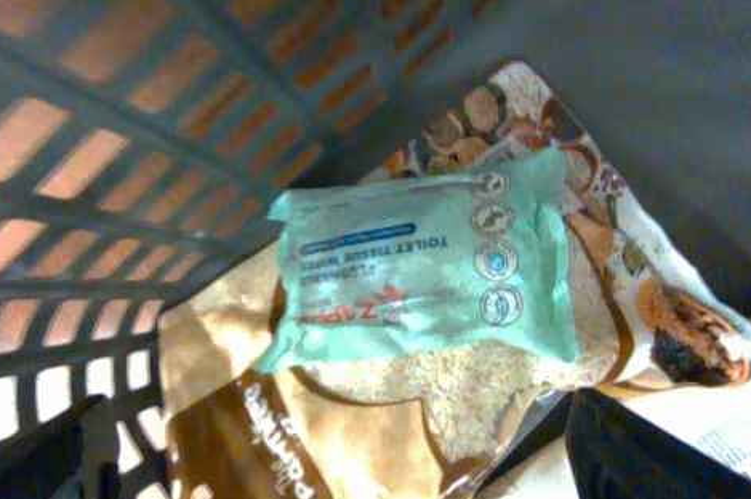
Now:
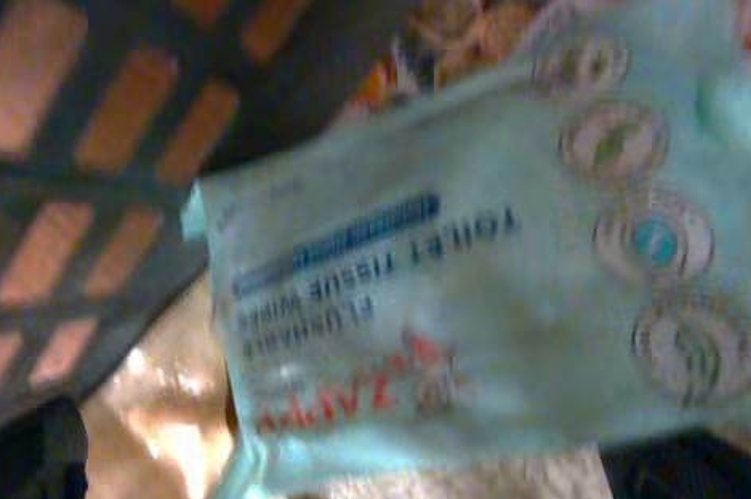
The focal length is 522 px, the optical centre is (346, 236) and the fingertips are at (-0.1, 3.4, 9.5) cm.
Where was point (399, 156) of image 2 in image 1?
[401, 202]
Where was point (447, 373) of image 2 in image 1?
[401, 305]
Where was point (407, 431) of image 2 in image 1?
[377, 330]
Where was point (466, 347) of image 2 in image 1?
[413, 295]
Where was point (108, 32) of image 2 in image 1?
[282, 113]
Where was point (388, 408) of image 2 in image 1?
[369, 319]
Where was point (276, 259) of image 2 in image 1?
[329, 239]
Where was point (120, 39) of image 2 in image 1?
[286, 116]
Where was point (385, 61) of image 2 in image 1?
[404, 150]
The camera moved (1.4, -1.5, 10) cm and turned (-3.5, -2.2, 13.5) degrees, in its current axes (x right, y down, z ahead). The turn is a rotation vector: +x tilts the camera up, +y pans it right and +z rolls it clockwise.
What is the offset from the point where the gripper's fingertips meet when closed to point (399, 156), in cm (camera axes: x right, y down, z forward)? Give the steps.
Match in image 1: (401, 202)
Lens distortion: small, but the parallax is too slight for a reliable depth
Depth by eye ≈ 9.2 cm
Right of the camera = (x - centre x) * depth / focal length = (399 - 346) * 9.2 / 522 = 0.9 cm
Down from the camera = (y - centre y) * depth / focal length = (156 - 236) * 9.2 / 522 = -1.4 cm
From the fingertips = (right, down, depth) - fingertips = (0.9, -1.4, 9.2) - (-0.1, 3.4, 9.5) = (1.0, -4.8, -0.3) cm
Would the fingertips close on that exact spot? no
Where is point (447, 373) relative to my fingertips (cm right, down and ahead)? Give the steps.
Match in image 1: (401, 305)
Lens distortion: small
With the camera's turn undone = (401, 305) rotated by (3.5, 2.2, -13.5) degrees = (432, 256)
Disparity in y = 256 - 373 = -117 px
Pixels from centre = 256 - 236 = 20 px
Depth = (focal length * move down - pixels from centre * move ahead) / disparity = (522 * (-1.5) - 20 * 10) / (-117) = (-783 - 200) / (-117) = -983 / (-117) = 8.4 cm
Right of the camera = (x - centre x) * depth / focal length = (447 - 346) * 8.4 / 522 = 1.6 cm
Down from the camera = (y - centre y) * depth / focal length = (373 - 236) * 8.4 / 522 = 2.2 cm
From the fingertips = (right, down, depth) - fingertips = (1.6, 2.2, 8.4) - (-0.1, 3.4, 9.5) = (1.7, -1.2, -1.1) cm
Would the fingertips close on that exact spot? maybe
